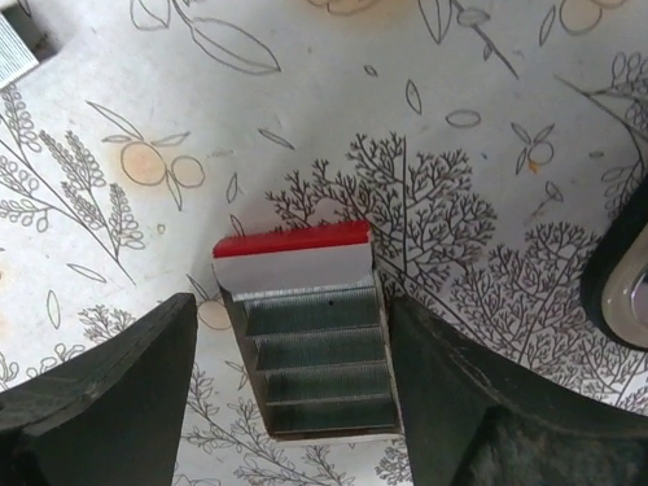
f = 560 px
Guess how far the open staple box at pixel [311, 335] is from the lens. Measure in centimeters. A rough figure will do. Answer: 15 centimeters
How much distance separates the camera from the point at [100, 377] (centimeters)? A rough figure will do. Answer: 9 centimeters
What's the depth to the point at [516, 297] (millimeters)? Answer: 150 millimeters
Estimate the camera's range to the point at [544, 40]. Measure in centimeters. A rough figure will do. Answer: 12 centimeters
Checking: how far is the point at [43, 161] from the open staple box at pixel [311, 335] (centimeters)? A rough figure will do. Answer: 8 centimeters
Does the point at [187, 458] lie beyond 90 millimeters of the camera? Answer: yes
